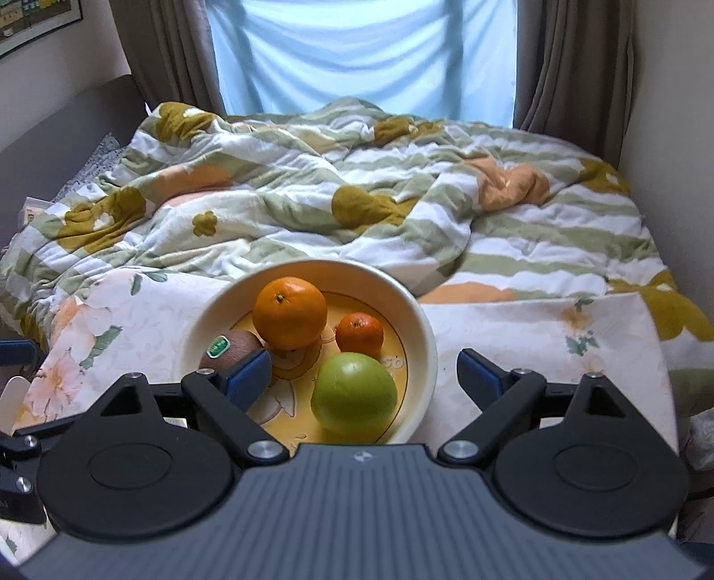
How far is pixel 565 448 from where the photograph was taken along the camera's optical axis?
0.164 ft

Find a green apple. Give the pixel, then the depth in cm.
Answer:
(354,395), 17.9 cm

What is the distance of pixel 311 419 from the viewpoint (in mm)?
218

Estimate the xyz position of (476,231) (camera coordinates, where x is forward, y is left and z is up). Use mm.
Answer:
(648, -235, 88)

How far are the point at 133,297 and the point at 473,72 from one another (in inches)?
52.95

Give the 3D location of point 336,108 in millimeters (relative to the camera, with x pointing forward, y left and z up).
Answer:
(1086, 86, 594)

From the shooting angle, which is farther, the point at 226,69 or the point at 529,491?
the point at 226,69

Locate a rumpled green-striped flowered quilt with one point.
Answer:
(357,188)

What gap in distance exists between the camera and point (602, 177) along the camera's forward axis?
736mm

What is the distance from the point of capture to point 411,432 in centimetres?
18.1

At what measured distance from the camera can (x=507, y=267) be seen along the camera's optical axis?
0.56 m

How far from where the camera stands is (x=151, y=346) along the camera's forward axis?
0.28 metres

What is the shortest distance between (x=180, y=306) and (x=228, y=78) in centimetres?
140.0

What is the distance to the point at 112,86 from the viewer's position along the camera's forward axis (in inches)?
39.72

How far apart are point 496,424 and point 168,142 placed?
1.14 metres

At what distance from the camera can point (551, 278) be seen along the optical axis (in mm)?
480

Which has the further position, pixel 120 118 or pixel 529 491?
pixel 120 118

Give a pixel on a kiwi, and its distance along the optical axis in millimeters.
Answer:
[232, 346], 216 millimeters

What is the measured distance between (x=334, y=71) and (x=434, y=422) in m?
1.39

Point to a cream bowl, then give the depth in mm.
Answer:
[424, 330], 230 mm
